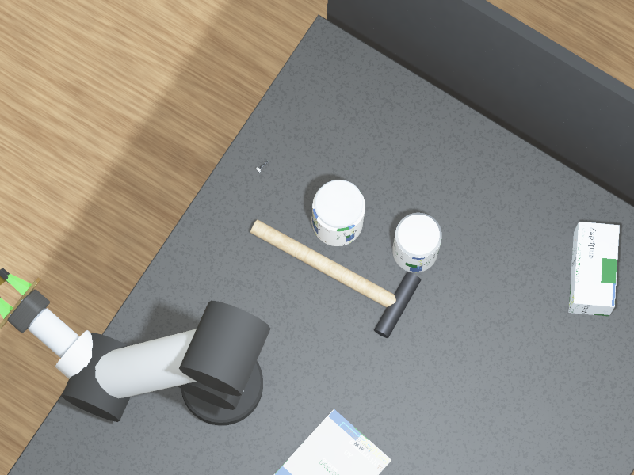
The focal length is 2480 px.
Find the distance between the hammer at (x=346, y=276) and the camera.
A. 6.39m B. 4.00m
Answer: B.
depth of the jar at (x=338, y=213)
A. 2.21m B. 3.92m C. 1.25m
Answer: B.
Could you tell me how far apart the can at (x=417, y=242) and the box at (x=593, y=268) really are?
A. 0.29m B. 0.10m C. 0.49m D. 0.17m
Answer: A.
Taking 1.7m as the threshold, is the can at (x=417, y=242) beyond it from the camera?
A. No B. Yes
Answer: B.
